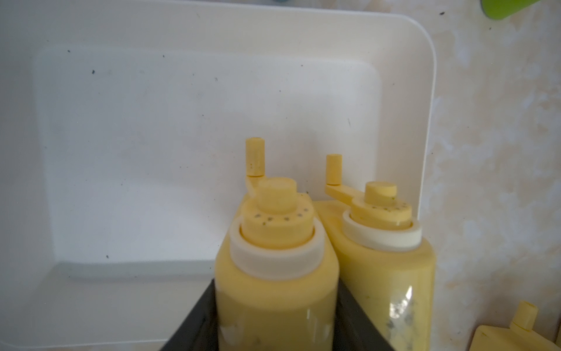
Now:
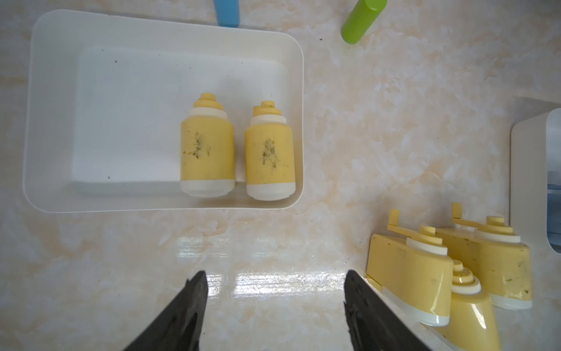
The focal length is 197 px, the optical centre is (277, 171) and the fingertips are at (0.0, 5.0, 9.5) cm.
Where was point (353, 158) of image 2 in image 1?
[467, 219]
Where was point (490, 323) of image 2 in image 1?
out of view
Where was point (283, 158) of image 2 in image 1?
[425, 328]
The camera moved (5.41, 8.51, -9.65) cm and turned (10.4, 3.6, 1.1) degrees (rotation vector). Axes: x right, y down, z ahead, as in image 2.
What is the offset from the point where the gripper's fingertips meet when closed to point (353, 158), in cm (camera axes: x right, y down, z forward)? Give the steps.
In image 1: (467, 219)
Lens distortion: small
Without the rotation = (467, 219) rotated by (-10.4, -3.6, -1.1) degrees = (456, 251)
Shift in x = 456 - 353 = 103 px
Pixels from centre = 456 - 277 = 179 px
Depth = (focal length * move right - pixels from centre * move ahead) / shift = (197 * 5.41 - 179 * (-9.65)) / 103 = (1065.77 - (-1727.35)) / 103 = 2793.12 / 103 = 27.1 cm
Right of the camera: about 10.4 cm
Down from the camera: about -1.6 cm
From the fingertips = (right, down, depth) - fingertips = (10.4, -1.6, 27.1) - (0.0, 5.0, 9.5) = (10.4, -6.6, 17.6) cm
If I closed now, would that point be between the fingertips? no
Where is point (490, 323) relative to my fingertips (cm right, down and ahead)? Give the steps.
In image 1: out of view, so can't triangulate
Estimated depth: about 19.3 cm
Right of the camera: about 20.9 cm
Down from the camera: about 14.0 cm
From the fingertips = (right, down, depth) - fingertips = (20.9, 14.0, 19.3) - (0.0, 5.0, 9.5) = (20.9, 9.0, 9.8) cm
If I closed now, would that point be between the fingertips? no
